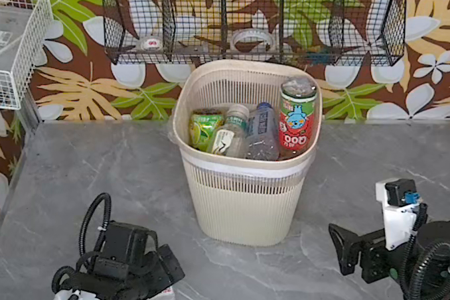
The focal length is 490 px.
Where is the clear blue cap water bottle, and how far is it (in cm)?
(261, 140), 84.7 cm
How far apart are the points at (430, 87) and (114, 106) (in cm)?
78.2
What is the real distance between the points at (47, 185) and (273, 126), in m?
0.565
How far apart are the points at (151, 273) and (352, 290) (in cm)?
39.7
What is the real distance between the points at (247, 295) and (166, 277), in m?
0.208
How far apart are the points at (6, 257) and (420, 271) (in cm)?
84.7
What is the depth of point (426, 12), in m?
1.023
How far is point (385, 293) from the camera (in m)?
0.944
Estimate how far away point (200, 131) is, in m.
0.891
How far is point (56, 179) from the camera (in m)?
1.122
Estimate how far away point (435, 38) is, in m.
1.074
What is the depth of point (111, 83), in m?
1.169
